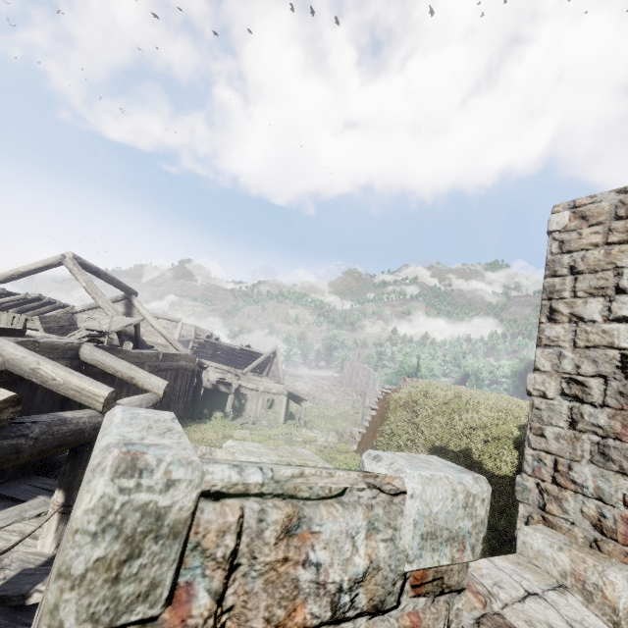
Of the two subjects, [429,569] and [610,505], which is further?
[610,505]

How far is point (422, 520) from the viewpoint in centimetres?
103

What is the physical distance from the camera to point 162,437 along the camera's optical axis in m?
0.78

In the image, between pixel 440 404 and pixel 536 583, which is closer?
pixel 536 583

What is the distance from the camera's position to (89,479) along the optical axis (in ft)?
1.90

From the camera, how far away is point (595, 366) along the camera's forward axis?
3.72 meters

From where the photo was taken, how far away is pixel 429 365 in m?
44.7

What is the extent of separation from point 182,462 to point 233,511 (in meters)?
0.18

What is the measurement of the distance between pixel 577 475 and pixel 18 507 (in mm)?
9014

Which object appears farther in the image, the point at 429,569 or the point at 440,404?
the point at 440,404

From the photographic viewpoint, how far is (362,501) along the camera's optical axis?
93 cm

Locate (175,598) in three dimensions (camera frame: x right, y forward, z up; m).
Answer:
(-0.29, 0.66, -0.60)

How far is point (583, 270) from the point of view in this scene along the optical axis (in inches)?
161

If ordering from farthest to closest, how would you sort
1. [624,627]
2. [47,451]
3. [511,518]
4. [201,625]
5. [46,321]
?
1. [46,321]
2. [511,518]
3. [47,451]
4. [624,627]
5. [201,625]

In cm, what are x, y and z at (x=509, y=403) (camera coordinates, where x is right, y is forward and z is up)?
(693, 1112, -318)

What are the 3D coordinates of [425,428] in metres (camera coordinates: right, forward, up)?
(3.88, 10.94, -3.98)

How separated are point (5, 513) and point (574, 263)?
33.2ft

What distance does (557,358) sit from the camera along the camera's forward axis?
405 cm

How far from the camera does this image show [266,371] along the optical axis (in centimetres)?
3241

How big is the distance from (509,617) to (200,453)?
267 cm

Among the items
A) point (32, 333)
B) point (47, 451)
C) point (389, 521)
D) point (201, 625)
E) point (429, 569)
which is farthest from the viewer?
point (32, 333)

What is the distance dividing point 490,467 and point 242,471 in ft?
33.1

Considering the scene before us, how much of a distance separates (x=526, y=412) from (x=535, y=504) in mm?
7657
